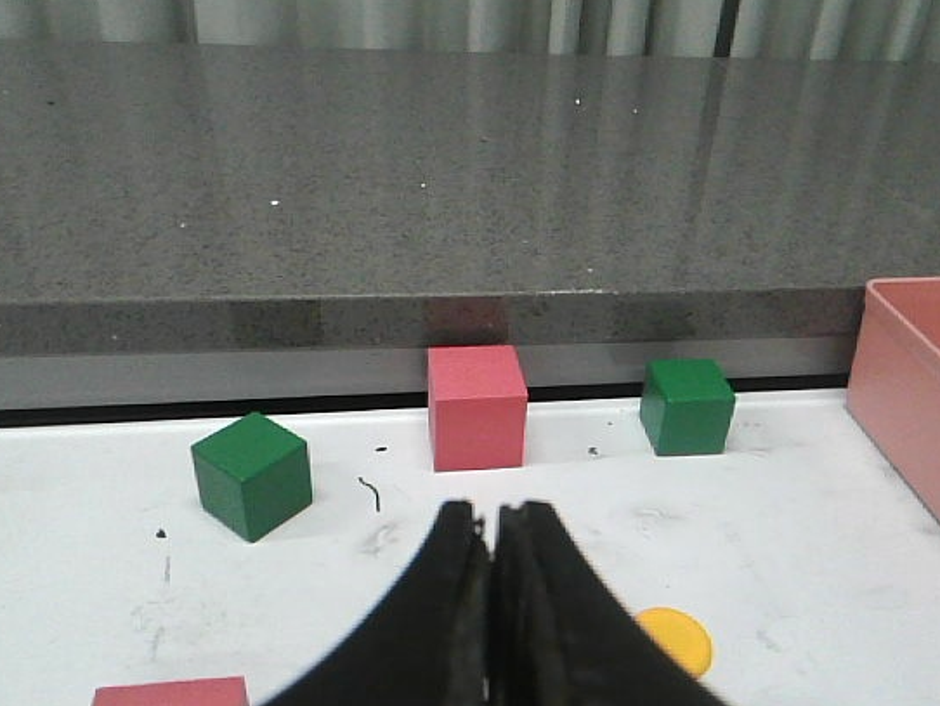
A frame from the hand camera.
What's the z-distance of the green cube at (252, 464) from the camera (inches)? That's 19.1 in.
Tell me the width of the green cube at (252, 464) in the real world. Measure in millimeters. About 74 mm, judging by the image.
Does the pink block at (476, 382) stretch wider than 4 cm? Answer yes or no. yes
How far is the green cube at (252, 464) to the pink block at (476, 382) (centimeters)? That's roughly 14.7 cm.
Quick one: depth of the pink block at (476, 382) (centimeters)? Looks like 54.7 cm.
